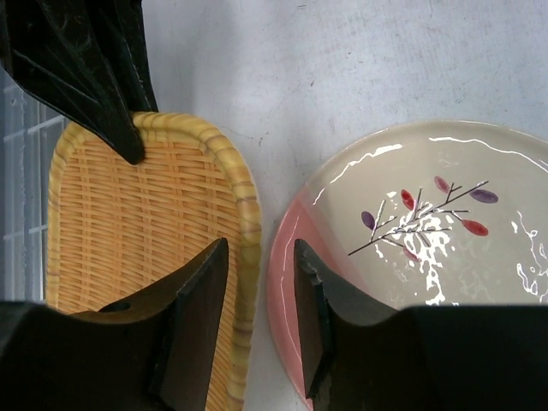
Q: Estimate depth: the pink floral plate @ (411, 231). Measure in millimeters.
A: approximately 207 millimeters
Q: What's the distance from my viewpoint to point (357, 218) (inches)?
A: approximately 8.5 inches
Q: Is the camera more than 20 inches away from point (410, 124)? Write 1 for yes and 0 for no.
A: 0
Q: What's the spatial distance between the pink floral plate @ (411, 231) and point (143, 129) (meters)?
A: approximately 0.170 meters
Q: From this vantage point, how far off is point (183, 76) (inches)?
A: approximately 11.1 inches
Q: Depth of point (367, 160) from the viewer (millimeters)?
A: approximately 222 millimeters
